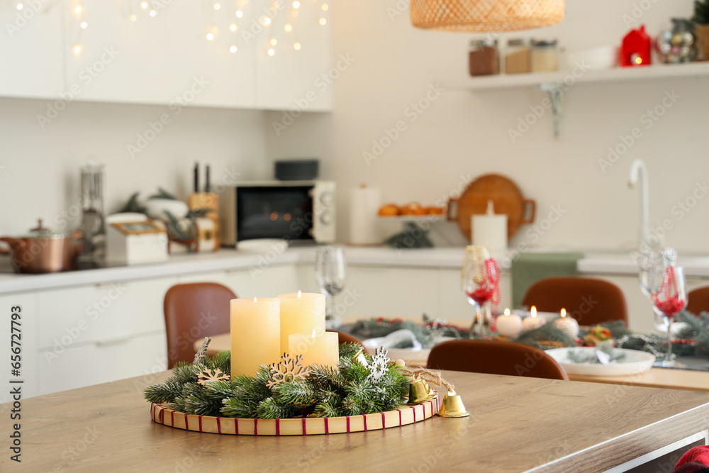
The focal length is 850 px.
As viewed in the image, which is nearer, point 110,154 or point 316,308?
point 316,308

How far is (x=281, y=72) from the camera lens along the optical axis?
4.15m

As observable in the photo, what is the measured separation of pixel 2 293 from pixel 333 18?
92.3 inches

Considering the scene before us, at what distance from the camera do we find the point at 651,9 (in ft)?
11.6

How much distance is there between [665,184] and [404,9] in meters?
1.55

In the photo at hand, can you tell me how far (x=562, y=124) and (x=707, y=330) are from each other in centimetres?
196

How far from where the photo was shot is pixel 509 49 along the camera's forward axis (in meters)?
3.70

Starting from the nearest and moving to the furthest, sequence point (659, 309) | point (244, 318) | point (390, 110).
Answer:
point (244, 318)
point (659, 309)
point (390, 110)

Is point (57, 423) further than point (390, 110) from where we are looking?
No

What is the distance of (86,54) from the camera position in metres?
3.30

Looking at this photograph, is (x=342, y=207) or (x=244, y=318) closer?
(x=244, y=318)

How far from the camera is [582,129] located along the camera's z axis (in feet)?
12.3

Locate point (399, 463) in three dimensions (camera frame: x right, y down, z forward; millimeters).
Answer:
(46, 231, 870)

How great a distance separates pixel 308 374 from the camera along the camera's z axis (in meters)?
1.06

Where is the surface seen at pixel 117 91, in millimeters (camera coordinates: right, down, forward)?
(-956, -583, 3438)

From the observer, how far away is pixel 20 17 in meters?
3.08

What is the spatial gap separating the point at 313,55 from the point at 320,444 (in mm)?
3595

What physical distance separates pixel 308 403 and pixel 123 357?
2390 mm

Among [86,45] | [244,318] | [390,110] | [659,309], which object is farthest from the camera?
[390,110]

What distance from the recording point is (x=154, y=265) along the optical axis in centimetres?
336

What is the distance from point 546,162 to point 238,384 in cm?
301

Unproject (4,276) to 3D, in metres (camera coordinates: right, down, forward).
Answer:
(-1.24, 0.14, 3.02)

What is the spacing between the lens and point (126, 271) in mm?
3215
